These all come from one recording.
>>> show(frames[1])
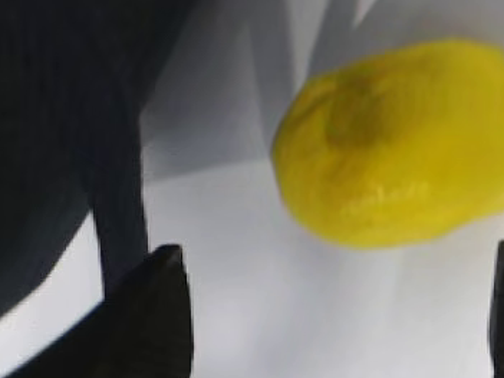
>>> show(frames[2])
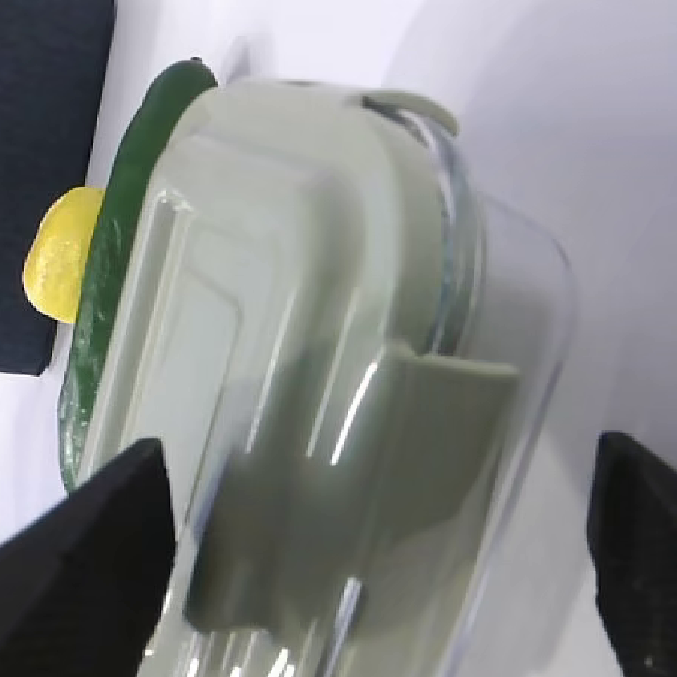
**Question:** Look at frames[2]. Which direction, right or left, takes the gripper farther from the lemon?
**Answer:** Right.

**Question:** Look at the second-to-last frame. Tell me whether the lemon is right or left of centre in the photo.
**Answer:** Right.

